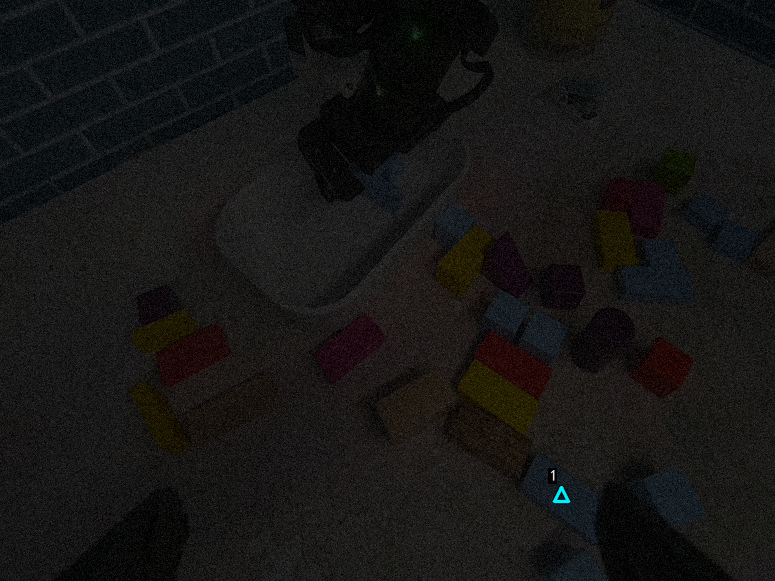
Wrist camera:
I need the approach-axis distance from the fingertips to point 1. 0.135 m.
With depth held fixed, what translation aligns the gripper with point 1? Right 0.125 m, down 0.195 m.
